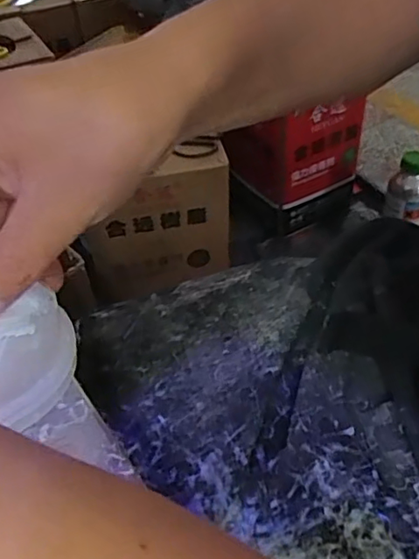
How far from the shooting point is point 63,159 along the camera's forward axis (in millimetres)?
211

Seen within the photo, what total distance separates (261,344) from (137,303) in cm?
12.3

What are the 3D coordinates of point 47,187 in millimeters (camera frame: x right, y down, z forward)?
(-61, -34, 212)

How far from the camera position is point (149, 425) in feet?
1.349

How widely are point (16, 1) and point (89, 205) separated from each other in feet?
4.628

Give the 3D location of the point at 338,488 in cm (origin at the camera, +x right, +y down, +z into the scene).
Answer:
(8.5, 13.7, 35.7)

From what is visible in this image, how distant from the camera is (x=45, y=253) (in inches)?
8.67

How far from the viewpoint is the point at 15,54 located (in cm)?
118.0

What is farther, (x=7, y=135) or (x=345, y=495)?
(x=345, y=495)

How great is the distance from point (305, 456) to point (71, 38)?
1.252 metres

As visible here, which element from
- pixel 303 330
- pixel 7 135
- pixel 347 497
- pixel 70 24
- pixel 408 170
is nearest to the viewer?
pixel 7 135

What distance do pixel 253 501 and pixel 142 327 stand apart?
16.2 cm

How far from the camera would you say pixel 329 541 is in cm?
36.3

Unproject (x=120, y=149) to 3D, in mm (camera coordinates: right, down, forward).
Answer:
(-34, -50, 219)

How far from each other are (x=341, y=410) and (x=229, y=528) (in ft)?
0.393

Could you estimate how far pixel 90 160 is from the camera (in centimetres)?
21.4

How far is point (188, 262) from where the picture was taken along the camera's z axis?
1029 millimetres

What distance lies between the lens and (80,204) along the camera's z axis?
21.8cm

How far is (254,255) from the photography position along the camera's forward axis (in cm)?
130.0

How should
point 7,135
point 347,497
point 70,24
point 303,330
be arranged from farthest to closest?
point 70,24 → point 303,330 → point 347,497 → point 7,135

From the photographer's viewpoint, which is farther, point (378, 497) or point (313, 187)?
point (313, 187)

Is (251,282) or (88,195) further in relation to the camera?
(251,282)

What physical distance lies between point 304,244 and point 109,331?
91.7cm
